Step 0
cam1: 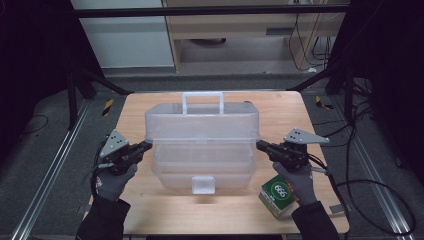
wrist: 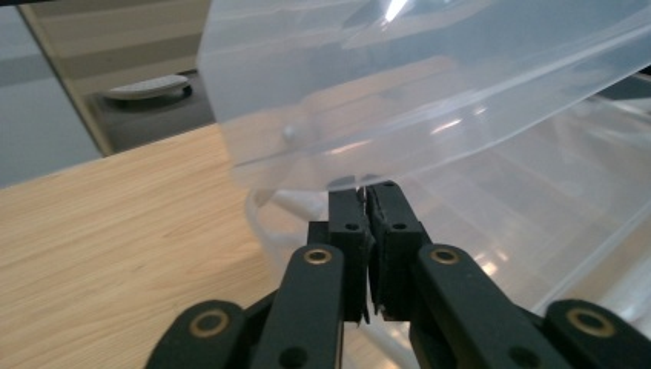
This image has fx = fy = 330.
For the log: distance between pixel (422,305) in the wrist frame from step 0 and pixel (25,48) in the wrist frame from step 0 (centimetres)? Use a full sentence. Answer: The Euclidean distance from pixel (422,305) in the wrist frame from step 0 to pixel (25,48) in the wrist frame from step 0 measures 137.8 centimetres.
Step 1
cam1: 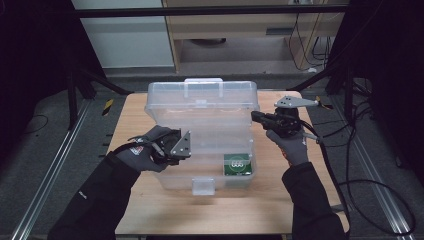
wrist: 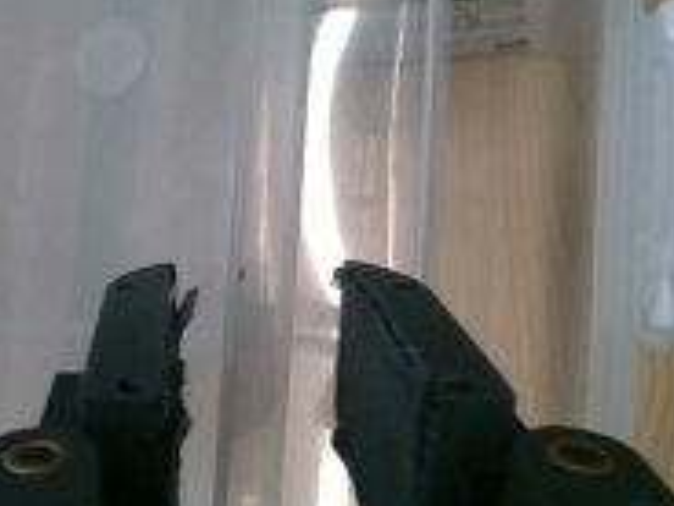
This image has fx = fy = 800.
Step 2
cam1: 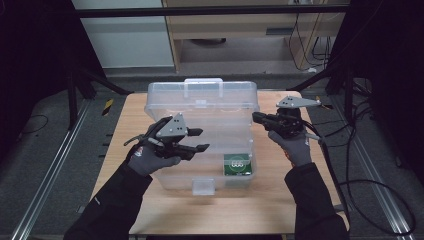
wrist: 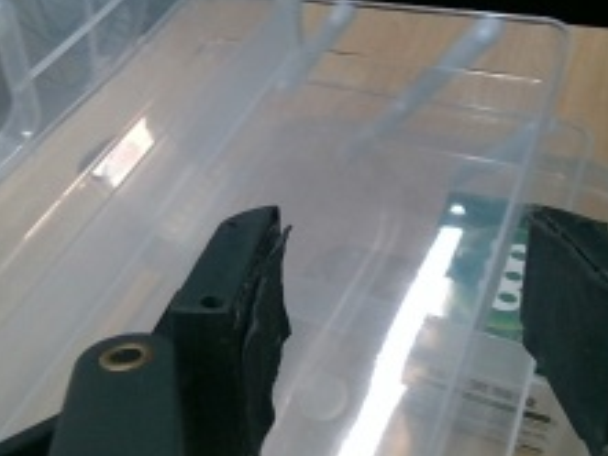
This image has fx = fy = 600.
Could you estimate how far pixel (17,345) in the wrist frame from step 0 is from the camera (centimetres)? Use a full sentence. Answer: Pixel (17,345) in the wrist frame from step 0 lies at roughly 25.2 centimetres from the camera.
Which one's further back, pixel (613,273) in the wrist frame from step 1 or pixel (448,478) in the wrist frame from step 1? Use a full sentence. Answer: Comparing how far pixel (613,273) in the wrist frame from step 1 and pixel (448,478) in the wrist frame from step 1 are from the camera, the farther is pixel (613,273) in the wrist frame from step 1.
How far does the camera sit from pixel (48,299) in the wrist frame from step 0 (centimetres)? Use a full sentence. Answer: Relative to the camera, pixel (48,299) in the wrist frame from step 0 sits at a depth of 28.0 centimetres.
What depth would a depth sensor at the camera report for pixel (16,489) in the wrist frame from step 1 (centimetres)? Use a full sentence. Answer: The z-distance from the camera to pixel (16,489) in the wrist frame from step 1 is 6.3 centimetres.
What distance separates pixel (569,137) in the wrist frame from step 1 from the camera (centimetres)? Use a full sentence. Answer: The distance from the camera to pixel (569,137) in the wrist frame from step 1 comes out to 26.2 centimetres.
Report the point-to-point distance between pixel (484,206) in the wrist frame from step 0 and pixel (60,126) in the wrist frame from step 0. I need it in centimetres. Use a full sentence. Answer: From pixel (484,206) in the wrist frame from step 0 to pixel (60,126) in the wrist frame from step 0 it is 137.7 centimetres.
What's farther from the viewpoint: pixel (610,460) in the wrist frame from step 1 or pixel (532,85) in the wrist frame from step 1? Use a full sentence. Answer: Between pixel (610,460) in the wrist frame from step 1 and pixel (532,85) in the wrist frame from step 1, the one lying at greater depth is pixel (532,85) in the wrist frame from step 1.
